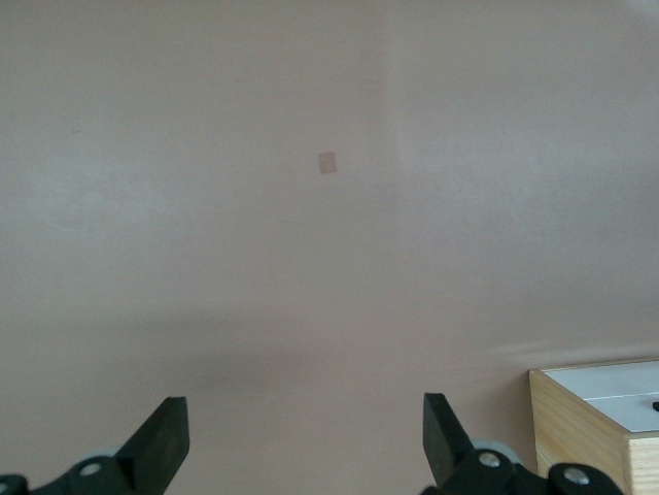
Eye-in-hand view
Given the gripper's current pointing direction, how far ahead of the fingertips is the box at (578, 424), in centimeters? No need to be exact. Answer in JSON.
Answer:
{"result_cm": 28}
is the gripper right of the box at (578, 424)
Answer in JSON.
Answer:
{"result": false}
